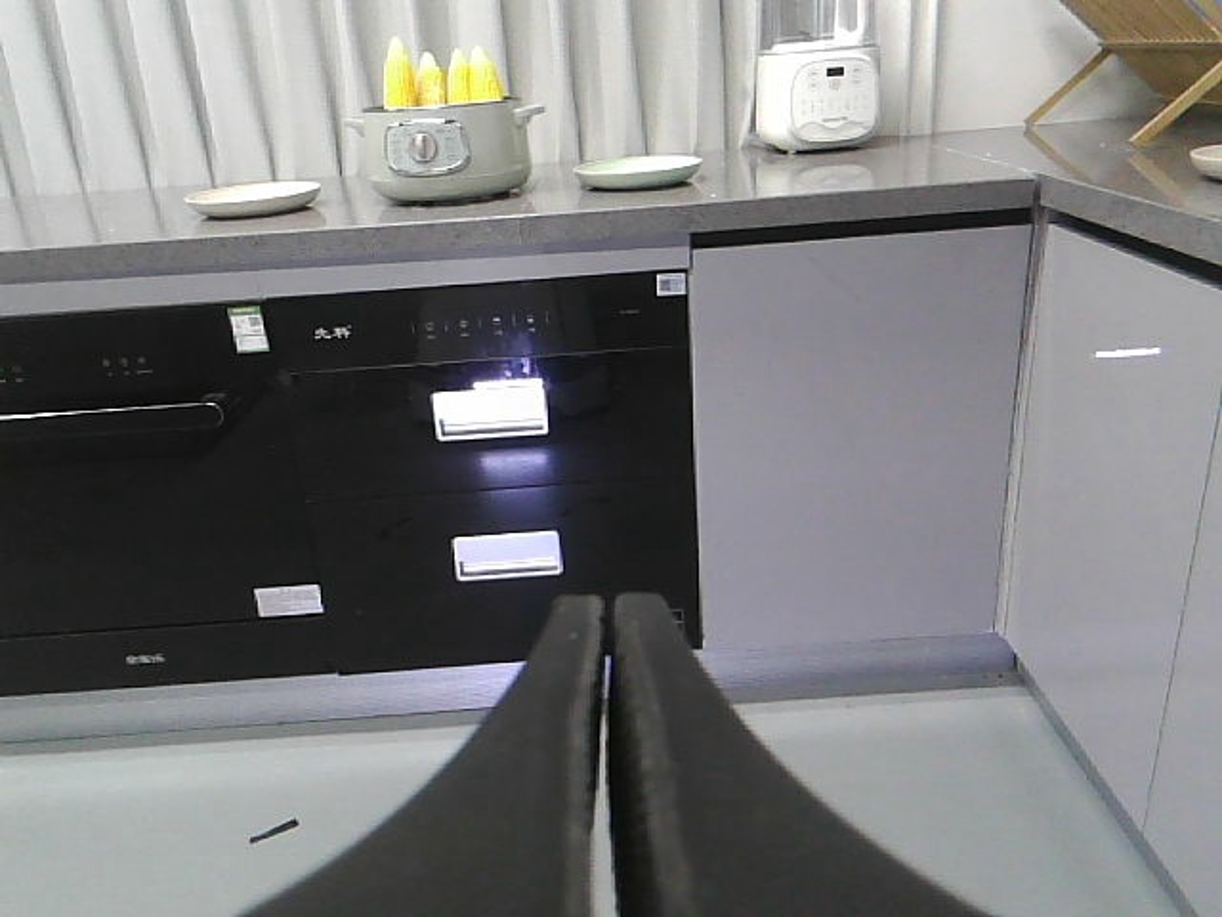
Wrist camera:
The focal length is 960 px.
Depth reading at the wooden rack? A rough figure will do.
1.5 meters.
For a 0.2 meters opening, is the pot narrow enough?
Yep.
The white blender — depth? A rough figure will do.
1.6 meters.
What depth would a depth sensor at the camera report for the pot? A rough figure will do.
1.3 meters.
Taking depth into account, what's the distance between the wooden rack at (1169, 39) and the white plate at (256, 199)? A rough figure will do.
1.4 meters.
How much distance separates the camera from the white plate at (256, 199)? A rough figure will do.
1.4 meters.
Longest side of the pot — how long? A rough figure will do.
0.2 meters.
